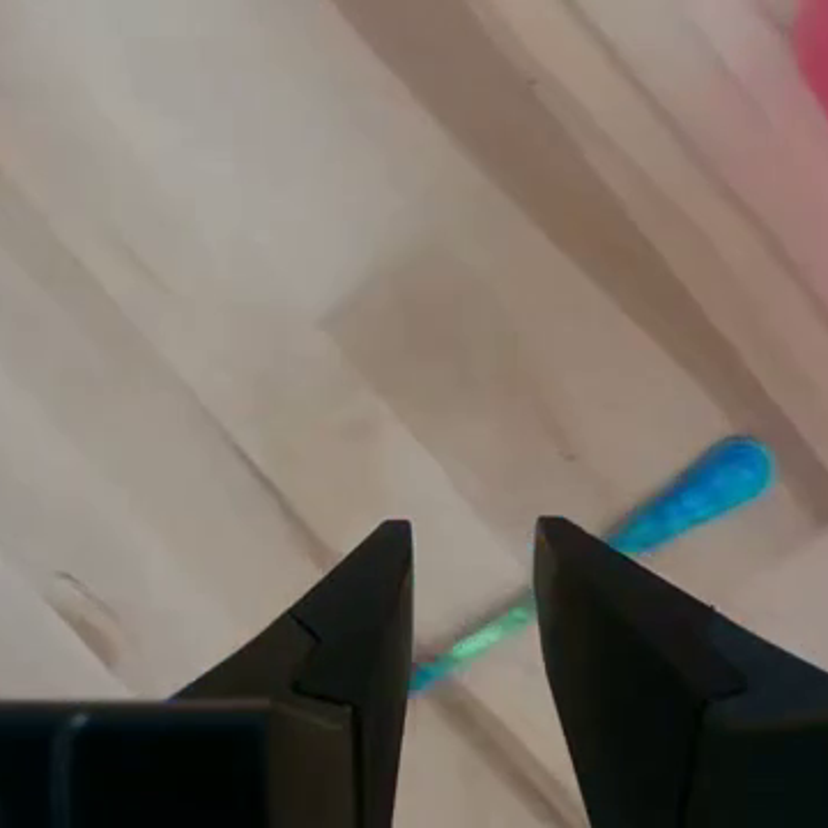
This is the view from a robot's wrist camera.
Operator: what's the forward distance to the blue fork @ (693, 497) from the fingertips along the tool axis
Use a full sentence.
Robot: To be level with the blue fork @ (693, 497), the gripper must still advance 11.0 centimeters.
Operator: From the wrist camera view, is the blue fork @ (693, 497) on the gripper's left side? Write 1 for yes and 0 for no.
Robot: 0
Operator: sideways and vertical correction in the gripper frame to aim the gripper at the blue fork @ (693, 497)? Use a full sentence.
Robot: The alignment correction needed for the blue fork @ (693, 497) in the gripper frame is 7.7 centimeters right and 4.8 centimeters down.
